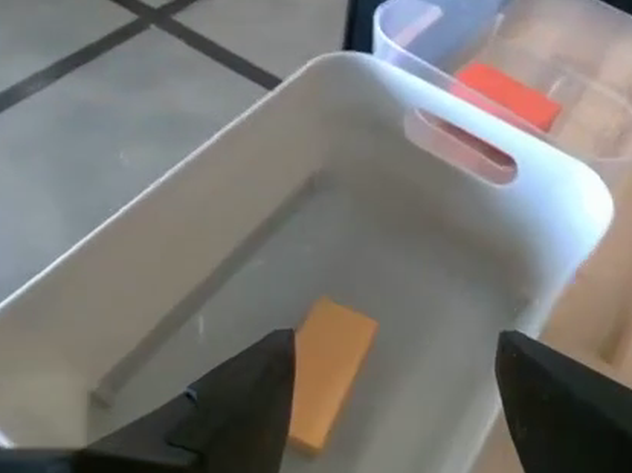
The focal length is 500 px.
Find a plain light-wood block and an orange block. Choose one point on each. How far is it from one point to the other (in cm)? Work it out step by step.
Plain light-wood block: at (333, 339), depth ~ 21.6 cm
Orange block: at (524, 99), depth ~ 29.1 cm
Offset in the image plane ~ 17.0 cm
Depth offset = 29.1 - 21.6 = 7.5 cm
Distance = sqrt(offset in the image plane**2 + depth offset**2) = sqrt(17.0**2 + 7.5**2) = 18.6 cm
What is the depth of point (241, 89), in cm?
163.6
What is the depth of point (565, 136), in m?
0.33
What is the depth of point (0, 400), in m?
0.14
